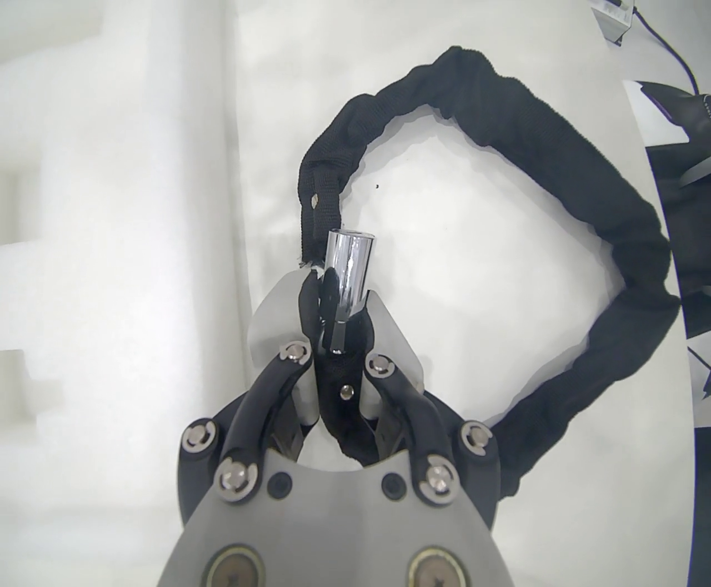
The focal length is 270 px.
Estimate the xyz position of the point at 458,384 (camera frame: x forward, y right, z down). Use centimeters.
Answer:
(14.1, 6.3, 4.6)

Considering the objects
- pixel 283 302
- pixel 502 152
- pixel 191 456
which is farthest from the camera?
pixel 502 152

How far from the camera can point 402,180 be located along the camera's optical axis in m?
0.144

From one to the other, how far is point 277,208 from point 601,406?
0.214m

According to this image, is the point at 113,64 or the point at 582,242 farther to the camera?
the point at 582,242

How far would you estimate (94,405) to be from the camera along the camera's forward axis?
10.3 centimetres

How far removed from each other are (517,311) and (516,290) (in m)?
0.011

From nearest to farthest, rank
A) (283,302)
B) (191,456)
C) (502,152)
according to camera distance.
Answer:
(191,456)
(283,302)
(502,152)

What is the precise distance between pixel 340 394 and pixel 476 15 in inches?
9.06

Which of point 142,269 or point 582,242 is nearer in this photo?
point 142,269

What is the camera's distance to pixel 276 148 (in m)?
0.144

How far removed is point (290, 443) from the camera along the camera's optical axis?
3.17 inches

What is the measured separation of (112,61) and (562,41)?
0.250m

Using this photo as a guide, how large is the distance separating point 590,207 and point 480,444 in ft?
0.448

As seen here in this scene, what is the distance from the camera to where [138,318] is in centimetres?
10.4

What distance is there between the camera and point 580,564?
0.141m

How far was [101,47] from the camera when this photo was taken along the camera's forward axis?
0.356ft

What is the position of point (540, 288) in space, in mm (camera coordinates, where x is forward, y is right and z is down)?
(143, 110, -5)

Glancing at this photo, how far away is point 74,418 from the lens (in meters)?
0.104

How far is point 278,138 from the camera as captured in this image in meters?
0.144

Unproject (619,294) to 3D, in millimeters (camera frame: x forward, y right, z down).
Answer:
(142, 159, -2)

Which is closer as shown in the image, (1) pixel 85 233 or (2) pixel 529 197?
(1) pixel 85 233

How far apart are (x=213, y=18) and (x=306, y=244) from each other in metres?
0.138
